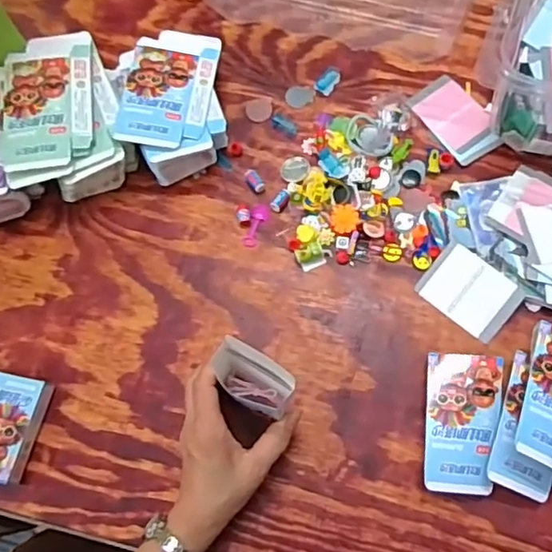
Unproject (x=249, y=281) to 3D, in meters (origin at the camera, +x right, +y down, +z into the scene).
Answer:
(-0.025, 0.006, 0.587)

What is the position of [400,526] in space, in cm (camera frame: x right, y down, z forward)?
(10.9, 22.0, 49.6)

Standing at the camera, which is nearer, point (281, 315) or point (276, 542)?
point (276, 542)

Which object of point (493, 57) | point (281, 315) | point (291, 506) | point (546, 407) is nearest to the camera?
point (546, 407)

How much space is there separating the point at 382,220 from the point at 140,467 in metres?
0.33

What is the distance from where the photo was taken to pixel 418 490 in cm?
50.7

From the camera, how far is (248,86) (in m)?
0.67

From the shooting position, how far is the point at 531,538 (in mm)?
487

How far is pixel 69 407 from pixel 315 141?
36.3 centimetres

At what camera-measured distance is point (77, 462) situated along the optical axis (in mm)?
548

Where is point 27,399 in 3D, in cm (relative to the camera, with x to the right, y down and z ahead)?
(-22.4, 11.2, 54.3)

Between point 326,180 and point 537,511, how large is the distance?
373 millimetres

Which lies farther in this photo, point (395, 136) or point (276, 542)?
point (395, 136)

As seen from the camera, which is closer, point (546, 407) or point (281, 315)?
point (546, 407)

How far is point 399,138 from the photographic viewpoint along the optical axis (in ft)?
2.05

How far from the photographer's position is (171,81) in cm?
61.4

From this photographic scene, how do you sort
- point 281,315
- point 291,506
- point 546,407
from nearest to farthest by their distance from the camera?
1. point 546,407
2. point 291,506
3. point 281,315

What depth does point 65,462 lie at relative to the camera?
549mm

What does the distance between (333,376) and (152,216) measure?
0.25 m

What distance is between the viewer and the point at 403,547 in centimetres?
49.2

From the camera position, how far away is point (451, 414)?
0.50 m

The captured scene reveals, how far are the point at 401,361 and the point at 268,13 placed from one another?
0.44m

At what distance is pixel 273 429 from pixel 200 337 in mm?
126
